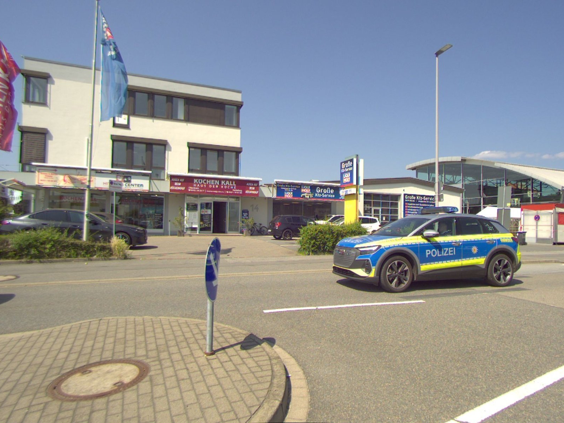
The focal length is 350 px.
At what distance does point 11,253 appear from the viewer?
10284 mm

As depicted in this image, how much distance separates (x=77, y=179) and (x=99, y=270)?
14046 mm

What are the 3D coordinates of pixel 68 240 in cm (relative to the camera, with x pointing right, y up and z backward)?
(-656, -87, -1091)

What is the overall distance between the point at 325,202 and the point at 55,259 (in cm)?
2580

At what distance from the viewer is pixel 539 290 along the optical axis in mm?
7083

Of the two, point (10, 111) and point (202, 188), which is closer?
point (10, 111)

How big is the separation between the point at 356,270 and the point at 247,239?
13411 millimetres

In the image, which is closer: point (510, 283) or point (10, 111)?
point (510, 283)

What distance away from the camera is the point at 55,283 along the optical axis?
7.95 meters

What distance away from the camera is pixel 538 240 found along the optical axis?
23.9 m

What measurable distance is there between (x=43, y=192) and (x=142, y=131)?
718 centimetres

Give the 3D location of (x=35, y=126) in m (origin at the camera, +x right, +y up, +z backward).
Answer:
(-15.64, 5.21, -22.63)

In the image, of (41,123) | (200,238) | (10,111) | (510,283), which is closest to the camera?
(510,283)

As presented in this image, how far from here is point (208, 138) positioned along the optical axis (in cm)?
2611

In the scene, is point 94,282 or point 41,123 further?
point 41,123

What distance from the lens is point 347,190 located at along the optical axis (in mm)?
15912

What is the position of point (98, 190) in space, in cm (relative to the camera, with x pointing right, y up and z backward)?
(-1221, 137, -2357)

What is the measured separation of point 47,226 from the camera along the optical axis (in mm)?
10831

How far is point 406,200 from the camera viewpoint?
3190cm

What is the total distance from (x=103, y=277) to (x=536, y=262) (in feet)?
48.5

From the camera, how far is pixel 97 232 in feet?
45.4

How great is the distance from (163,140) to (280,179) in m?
8.70

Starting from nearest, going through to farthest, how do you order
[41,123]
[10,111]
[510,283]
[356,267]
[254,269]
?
[356,267], [510,283], [254,269], [10,111], [41,123]
